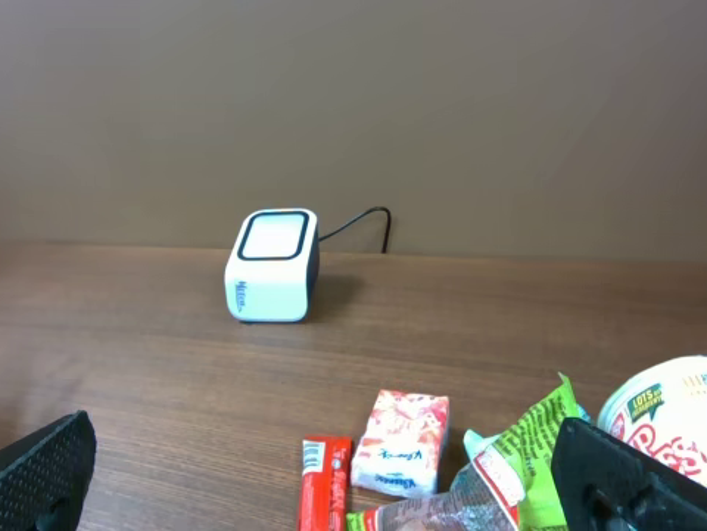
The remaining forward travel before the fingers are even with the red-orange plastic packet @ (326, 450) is 172 millimetres.
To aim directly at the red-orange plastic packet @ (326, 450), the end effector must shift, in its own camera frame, down.
